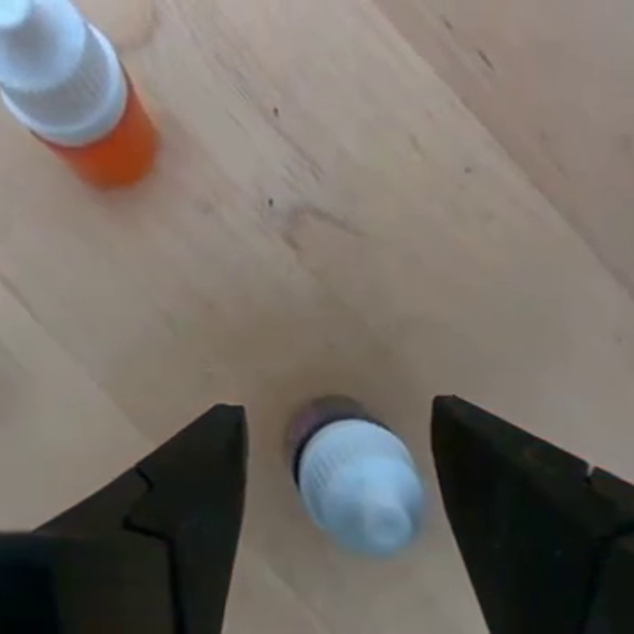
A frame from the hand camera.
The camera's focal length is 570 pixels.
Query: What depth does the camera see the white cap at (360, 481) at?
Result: 0.074 m.
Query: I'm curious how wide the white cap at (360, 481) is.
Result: 0.016 m.
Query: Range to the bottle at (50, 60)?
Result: 0.072 m.
